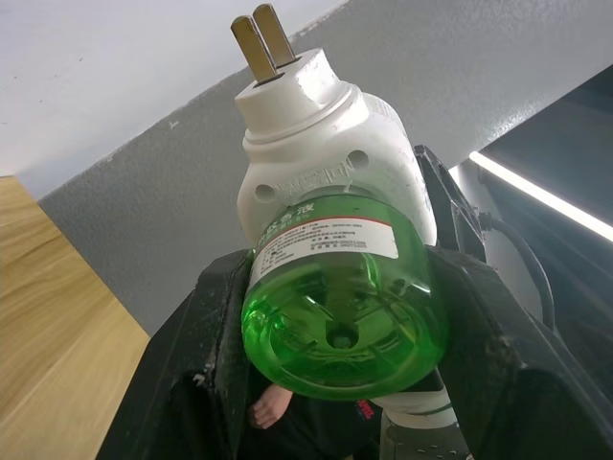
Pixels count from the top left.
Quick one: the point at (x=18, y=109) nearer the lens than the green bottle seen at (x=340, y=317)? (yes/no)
no
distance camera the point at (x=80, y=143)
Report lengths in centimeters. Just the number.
53
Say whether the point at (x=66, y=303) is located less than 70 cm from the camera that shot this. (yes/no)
yes
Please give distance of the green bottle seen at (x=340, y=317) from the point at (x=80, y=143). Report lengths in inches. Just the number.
23
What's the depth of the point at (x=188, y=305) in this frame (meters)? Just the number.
0.07
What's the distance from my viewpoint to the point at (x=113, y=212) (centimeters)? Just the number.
69
